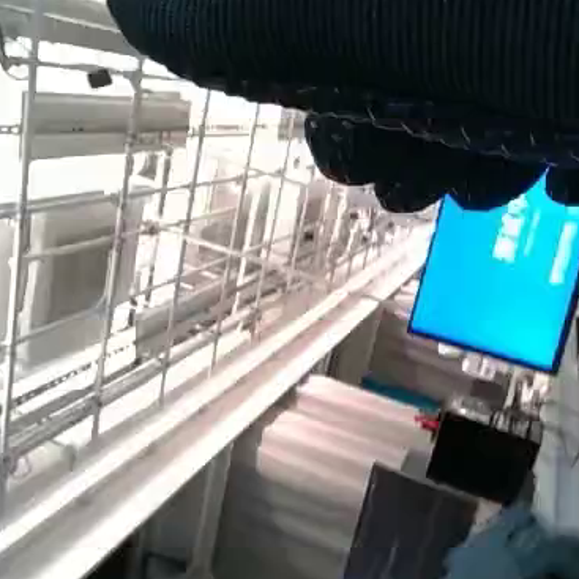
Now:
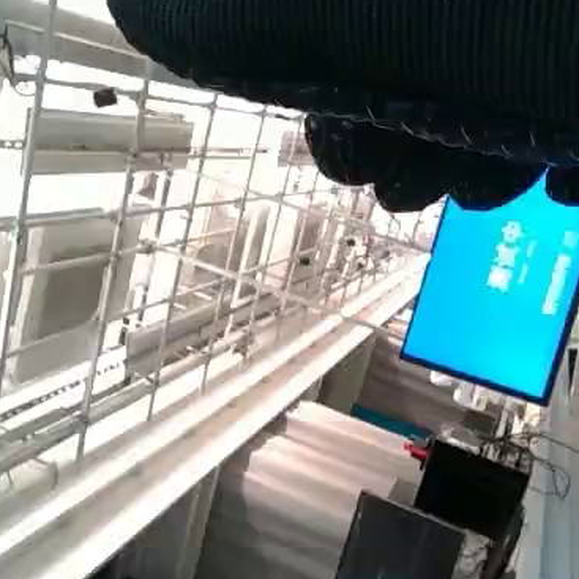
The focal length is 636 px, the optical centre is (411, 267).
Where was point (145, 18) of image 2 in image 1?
on the gripper
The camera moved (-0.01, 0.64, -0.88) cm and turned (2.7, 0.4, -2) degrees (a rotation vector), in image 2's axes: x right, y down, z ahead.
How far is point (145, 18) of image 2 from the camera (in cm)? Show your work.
Same point in image 1: it moves with the camera, so can't triangulate
Estimated depth ≈ 8.0 cm
